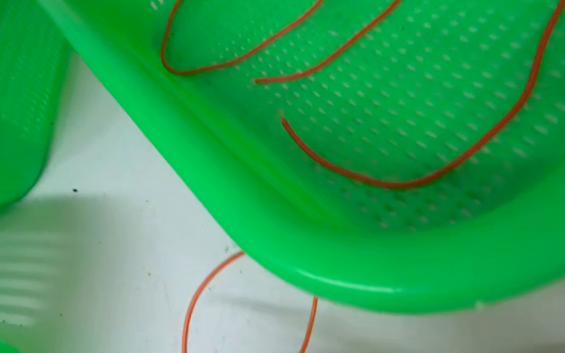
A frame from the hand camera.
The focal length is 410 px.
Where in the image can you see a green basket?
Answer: (307, 265)
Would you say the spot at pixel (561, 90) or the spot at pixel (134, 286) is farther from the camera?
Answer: the spot at pixel (134, 286)
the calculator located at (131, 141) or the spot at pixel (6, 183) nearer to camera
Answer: The camera can't see the calculator from here.
